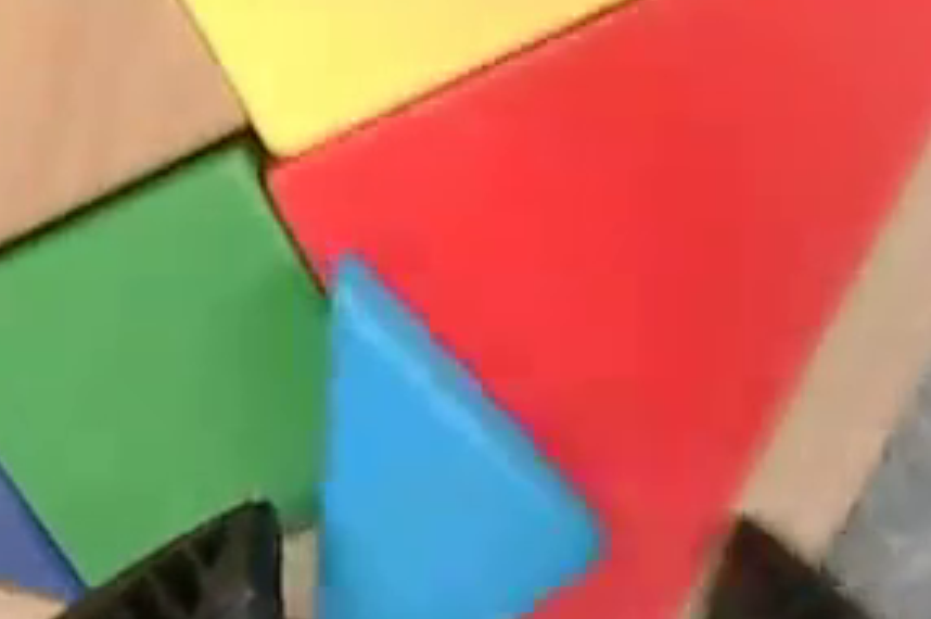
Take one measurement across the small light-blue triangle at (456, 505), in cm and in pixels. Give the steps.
Physical span ≈ 2.5 cm
Edges: (324, 499), (591, 512)
Span in the image = sqrt((591 - 324)^2 + (512 - 499)^2) = 267 px
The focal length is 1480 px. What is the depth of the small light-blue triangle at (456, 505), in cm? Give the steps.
Distance from the camera = focal length * physical span / span in the image = 1480 * 2.5 / 267 = 13.9 cm
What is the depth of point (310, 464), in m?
0.145
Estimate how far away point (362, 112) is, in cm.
12.7
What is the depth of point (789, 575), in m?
0.115
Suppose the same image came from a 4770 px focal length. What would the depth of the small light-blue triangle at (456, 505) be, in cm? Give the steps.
Distance from the camera = focal length * physical span / span in the image = 4770 * 2.5 / 267 = 44.7 cm
